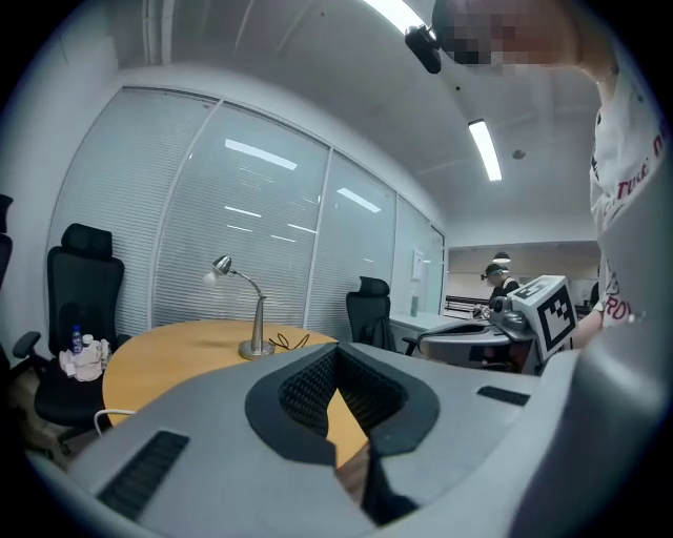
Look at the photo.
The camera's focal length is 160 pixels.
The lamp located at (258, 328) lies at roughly 56.7 centimeters from the camera.
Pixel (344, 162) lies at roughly 147.0 centimeters from the camera.
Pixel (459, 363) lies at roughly 12.4 centimeters from the camera.
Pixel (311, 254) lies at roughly 126.7 centimeters from the camera.
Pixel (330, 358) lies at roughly 9.4 centimeters from the camera.
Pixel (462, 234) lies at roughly 296.2 centimeters from the camera.
